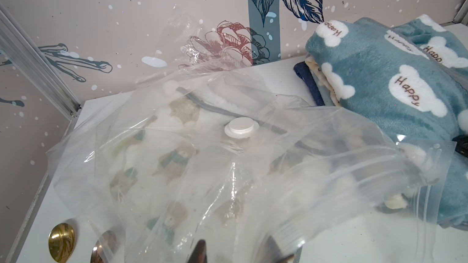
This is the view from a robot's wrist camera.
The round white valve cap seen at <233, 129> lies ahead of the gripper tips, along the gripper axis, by 0.283 meters.
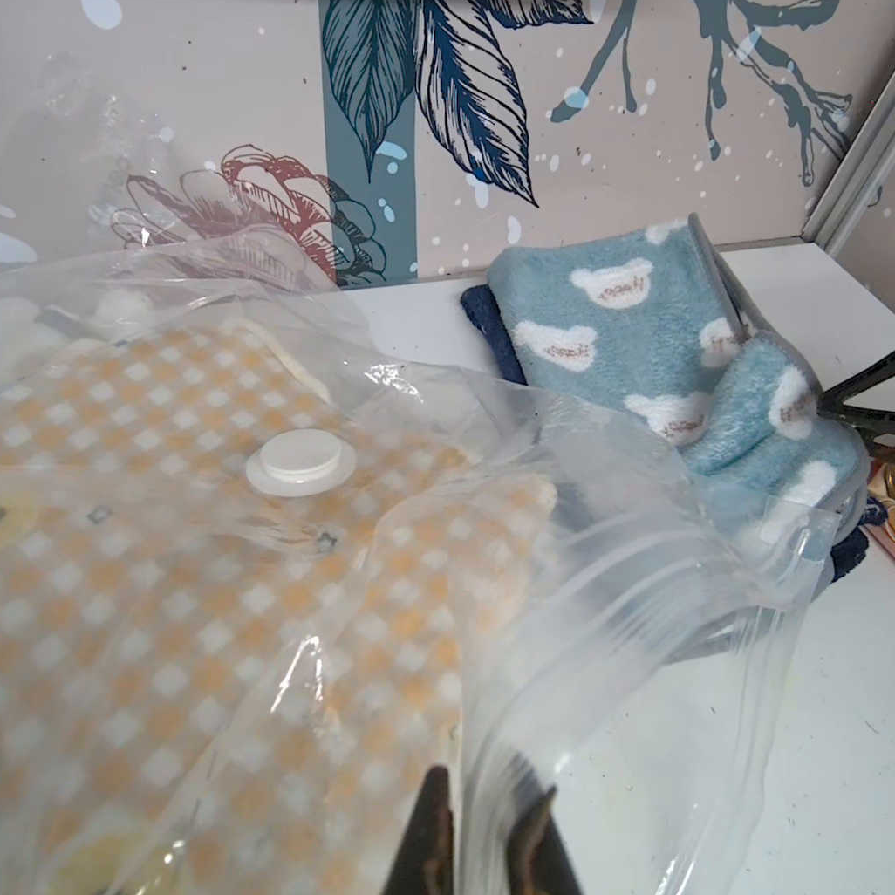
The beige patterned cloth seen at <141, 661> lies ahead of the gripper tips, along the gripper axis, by 0.127 meters.
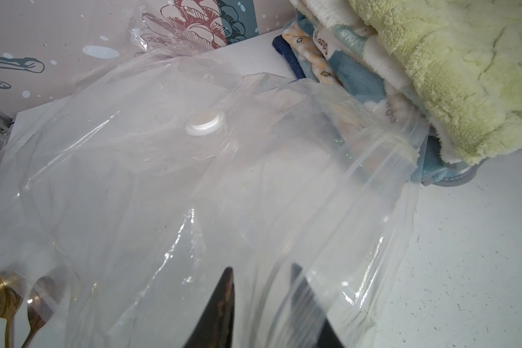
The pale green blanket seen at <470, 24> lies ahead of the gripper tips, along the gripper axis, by 0.206 meters.
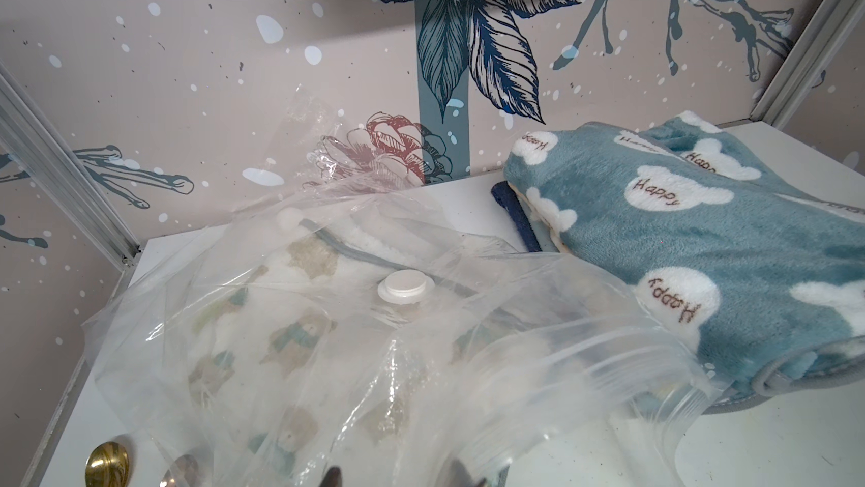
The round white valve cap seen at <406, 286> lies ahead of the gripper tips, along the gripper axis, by 0.291 meters.
